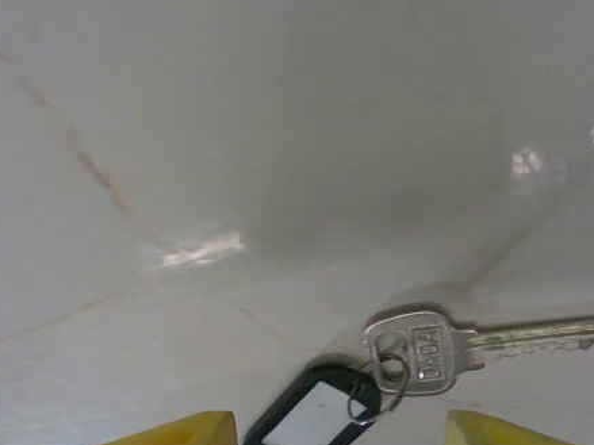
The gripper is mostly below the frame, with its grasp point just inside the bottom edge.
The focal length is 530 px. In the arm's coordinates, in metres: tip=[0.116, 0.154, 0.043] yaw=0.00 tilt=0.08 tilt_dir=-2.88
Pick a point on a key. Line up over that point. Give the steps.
Key: at (447, 346)
Where the gripper would land: (352, 326)
Error right in the image ≈ 0.022 m
Error up in the image ≈ -0.005 m
Image right, in the arm's axes = (cos(yaw), sin(yaw)) = (cos(0.00), sin(0.00)) = (1.000, 0.000)
Image up, in the arm's axes = (-sin(yaw), cos(yaw)) = (0.000, 1.000)
Move = error right × image right + error up × image up = 0.022 × (1.000, 0.000) + (-0.005) × (0.000, 1.000) = (0.022, -0.005) m
Goal = tip + move = (0.116, 0.154) + (0.022, -0.005) = (0.138, 0.149) m
Distance to move = √(0.022² + (-0.005)²) = 0.023 m
Already lined up (within 0.02 m)? 0.023 ≥ 0.02, so no
